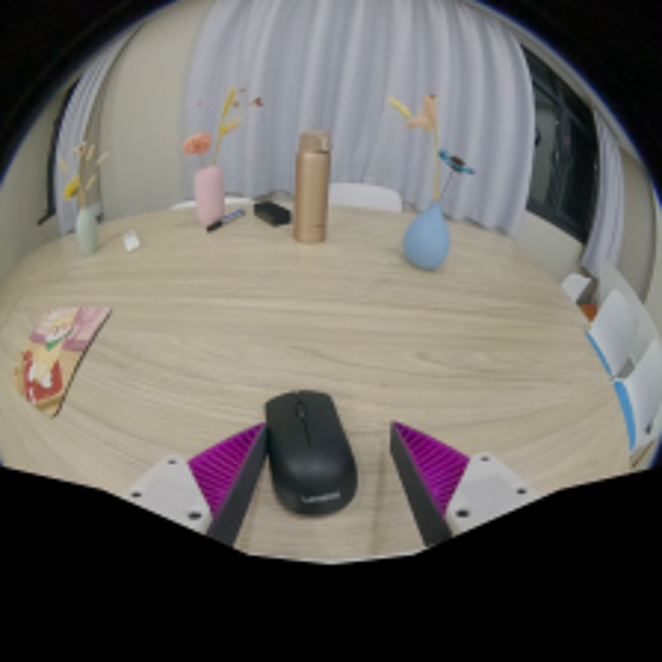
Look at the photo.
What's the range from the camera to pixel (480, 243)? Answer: I'd estimate 65.4 centimeters.
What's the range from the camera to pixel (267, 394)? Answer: I'd estimate 22.5 centimeters.
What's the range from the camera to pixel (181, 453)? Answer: I'd estimate 16.8 centimeters.
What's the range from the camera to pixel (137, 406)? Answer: I'd estimate 18.9 centimeters.
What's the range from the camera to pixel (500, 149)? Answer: I'd estimate 78.2 centimeters.
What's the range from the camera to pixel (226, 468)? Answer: I'd estimate 10.0 centimeters.
